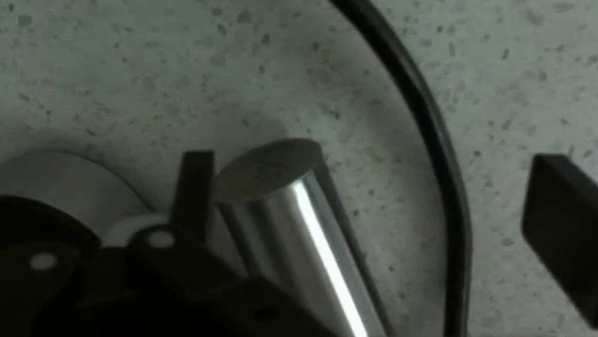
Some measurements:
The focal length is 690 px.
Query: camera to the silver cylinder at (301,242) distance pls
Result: Approximately 7.3 in.
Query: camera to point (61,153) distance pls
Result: Approximately 8.0 in.
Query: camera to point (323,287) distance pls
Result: Approximately 7.6 in.
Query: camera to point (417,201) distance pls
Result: Approximately 8.1 in.
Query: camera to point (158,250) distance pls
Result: Approximately 4.5 in.
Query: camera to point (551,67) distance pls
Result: Approximately 7.2 in.
